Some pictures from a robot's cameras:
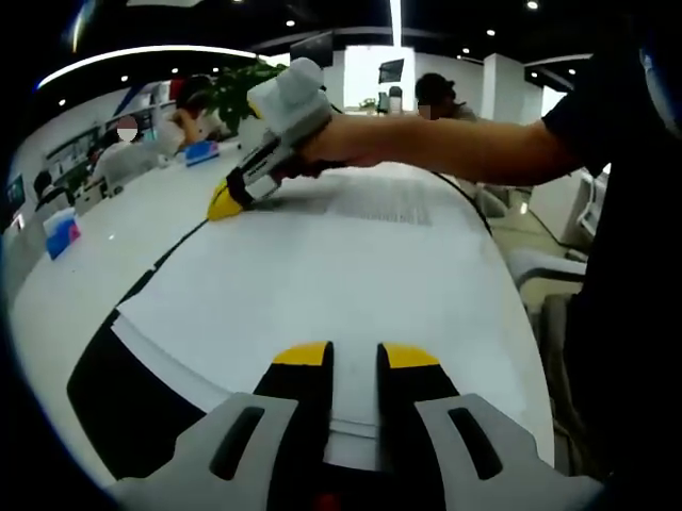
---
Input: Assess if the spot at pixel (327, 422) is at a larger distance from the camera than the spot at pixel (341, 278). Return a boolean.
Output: False
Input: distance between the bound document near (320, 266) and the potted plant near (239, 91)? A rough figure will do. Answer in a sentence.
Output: A string stretched from the bound document near (320, 266) to the potted plant near (239, 91) would measure 61 centimetres.
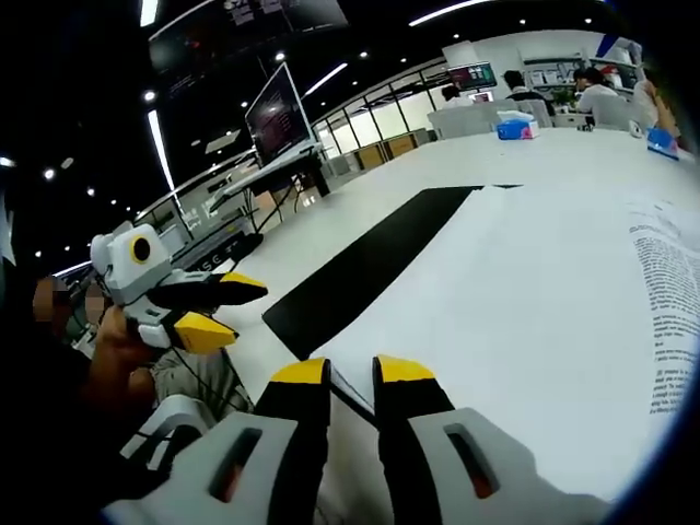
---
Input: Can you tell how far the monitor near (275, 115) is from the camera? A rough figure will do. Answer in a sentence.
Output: From the lens, the monitor near (275, 115) is about 52 centimetres away.
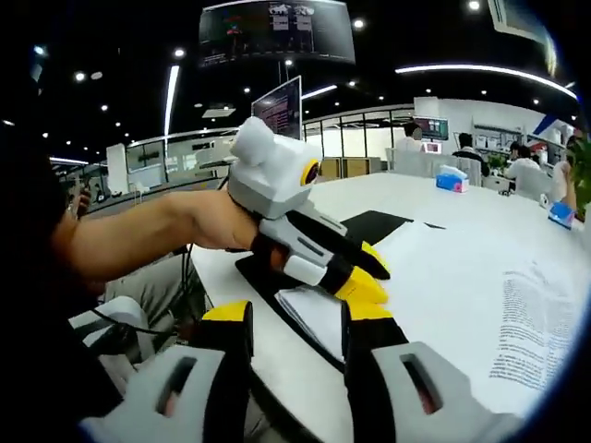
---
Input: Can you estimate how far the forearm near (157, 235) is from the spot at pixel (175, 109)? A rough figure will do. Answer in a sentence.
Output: distance from the spot at pixel (175, 109) to the forearm near (157, 235) is roughly 563 centimetres
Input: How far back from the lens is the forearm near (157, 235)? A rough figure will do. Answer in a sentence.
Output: Seen from the camera, the forearm near (157, 235) lies at a depth of 16 centimetres.
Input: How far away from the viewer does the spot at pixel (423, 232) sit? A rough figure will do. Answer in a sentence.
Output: Looking through the camera, the spot at pixel (423, 232) is about 28 centimetres away.
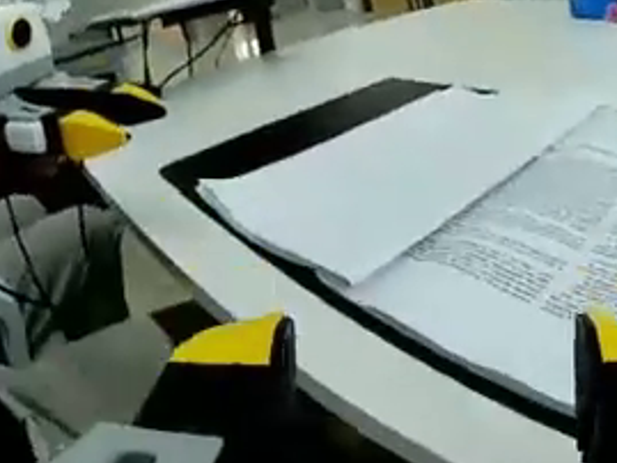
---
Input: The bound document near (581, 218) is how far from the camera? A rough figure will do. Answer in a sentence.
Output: In this image, the depth of the bound document near (581, 218) is roughly 23 centimetres.
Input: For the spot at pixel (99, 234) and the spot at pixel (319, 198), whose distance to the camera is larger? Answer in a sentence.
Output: Of the spot at pixel (99, 234) and the spot at pixel (319, 198), the camera is farther from the spot at pixel (99, 234).
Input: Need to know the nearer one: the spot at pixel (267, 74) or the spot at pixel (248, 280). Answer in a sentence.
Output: In this photo, of the spot at pixel (267, 74) and the spot at pixel (248, 280), the one closer to the camera is the spot at pixel (248, 280).
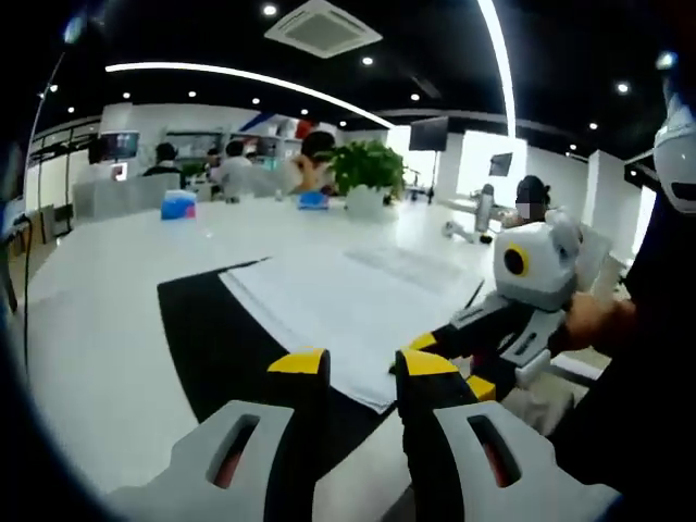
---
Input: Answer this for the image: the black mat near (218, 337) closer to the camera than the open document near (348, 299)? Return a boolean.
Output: True
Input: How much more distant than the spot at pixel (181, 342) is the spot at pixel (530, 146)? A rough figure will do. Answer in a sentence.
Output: Along the viewing axis, the spot at pixel (530, 146) lies beyond the spot at pixel (181, 342) by 372 centimetres.
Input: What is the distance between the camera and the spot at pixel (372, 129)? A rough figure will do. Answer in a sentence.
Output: The distance between the lens and the spot at pixel (372, 129) is 576 centimetres.
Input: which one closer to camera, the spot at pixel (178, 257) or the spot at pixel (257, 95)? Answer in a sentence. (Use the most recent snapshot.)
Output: Between the spot at pixel (178, 257) and the spot at pixel (257, 95), the lens is nearest to the spot at pixel (178, 257).
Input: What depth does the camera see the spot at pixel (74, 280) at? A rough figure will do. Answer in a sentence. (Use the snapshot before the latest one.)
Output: The estimated depth of the spot at pixel (74, 280) from the camera is 87 centimetres.
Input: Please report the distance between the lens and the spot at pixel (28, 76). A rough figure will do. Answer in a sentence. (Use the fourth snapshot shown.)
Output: As far as I can tell, the spot at pixel (28, 76) is 32 centimetres from the camera.
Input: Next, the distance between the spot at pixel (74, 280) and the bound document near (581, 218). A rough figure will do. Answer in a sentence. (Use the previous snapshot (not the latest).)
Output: Between the spot at pixel (74, 280) and the bound document near (581, 218), the distance is 88 centimetres.
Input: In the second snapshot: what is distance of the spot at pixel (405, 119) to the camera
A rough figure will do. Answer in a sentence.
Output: The estimated depth of the spot at pixel (405, 119) from the camera is 479 centimetres.
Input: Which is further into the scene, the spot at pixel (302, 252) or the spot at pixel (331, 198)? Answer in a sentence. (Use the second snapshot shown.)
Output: Comparing the spot at pixel (302, 252) with the spot at pixel (331, 198), the object at greater depth is the spot at pixel (331, 198).
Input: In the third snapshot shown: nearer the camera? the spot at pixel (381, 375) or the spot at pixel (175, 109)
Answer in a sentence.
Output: For the spot at pixel (381, 375) versus the spot at pixel (175, 109), closer to the camera is the spot at pixel (381, 375).
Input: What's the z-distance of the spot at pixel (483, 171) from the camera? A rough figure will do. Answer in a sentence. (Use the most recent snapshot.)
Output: Measured from the camera, the spot at pixel (483, 171) is 453 centimetres away.
